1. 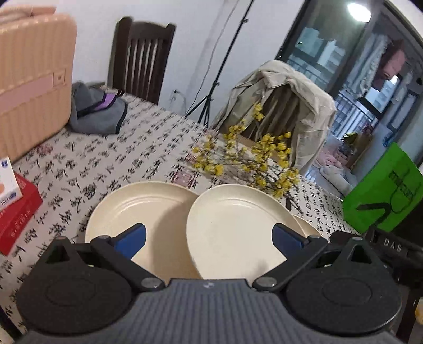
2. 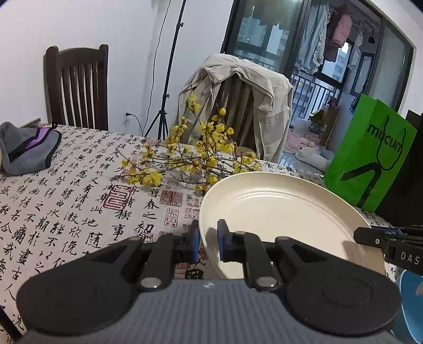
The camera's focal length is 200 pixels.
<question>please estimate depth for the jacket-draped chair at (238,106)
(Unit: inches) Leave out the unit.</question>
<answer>41.2</answer>
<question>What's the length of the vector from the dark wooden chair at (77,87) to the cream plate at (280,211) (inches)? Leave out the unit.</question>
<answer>33.3</answer>
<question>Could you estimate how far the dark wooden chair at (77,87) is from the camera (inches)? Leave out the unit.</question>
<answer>24.2</answer>
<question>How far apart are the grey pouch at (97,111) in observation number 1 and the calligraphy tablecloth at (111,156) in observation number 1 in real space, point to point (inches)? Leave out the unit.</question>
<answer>5.8</answer>
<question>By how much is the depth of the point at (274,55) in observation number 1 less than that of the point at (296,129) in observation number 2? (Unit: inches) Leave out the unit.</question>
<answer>76.7</answer>
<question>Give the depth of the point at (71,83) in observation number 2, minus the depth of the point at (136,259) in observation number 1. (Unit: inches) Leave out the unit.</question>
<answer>13.5</answer>
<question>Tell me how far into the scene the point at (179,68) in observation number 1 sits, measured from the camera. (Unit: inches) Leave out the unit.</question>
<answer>49.2</answer>
